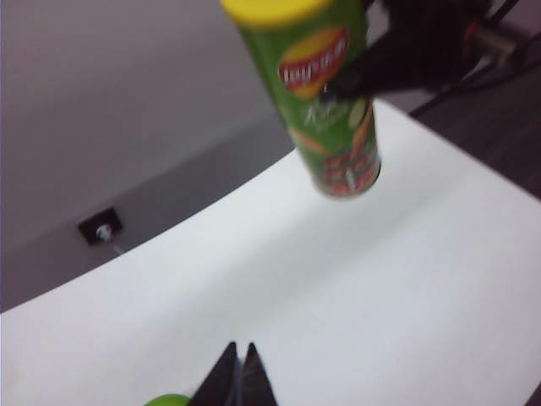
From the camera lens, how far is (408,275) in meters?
0.493

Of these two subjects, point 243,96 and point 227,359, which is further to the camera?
point 243,96

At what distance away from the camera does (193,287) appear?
1.604ft

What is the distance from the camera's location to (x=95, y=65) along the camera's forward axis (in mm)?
666

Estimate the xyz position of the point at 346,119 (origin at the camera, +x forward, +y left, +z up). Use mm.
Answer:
(259, -46, 57)

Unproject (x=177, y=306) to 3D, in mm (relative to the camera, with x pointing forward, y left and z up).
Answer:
(474, 123, -127)

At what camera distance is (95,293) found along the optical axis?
48.5 cm

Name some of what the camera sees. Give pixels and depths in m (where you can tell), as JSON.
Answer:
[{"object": "apple", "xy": [164, 399]}, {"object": "small dark fitting", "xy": [101, 227], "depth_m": 0.909}]

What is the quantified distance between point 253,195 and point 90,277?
0.242 m

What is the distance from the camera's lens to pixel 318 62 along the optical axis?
0.211m

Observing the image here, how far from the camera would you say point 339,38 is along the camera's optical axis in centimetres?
20.6

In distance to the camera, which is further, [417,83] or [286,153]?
[286,153]

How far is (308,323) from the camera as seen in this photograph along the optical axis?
1.502 feet

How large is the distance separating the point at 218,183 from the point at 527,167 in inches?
47.33

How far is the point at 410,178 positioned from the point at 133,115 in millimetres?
548

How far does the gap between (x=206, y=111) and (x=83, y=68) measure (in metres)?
0.292

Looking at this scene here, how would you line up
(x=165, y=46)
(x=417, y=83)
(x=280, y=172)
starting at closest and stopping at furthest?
(x=417, y=83) → (x=280, y=172) → (x=165, y=46)

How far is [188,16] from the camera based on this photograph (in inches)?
28.22
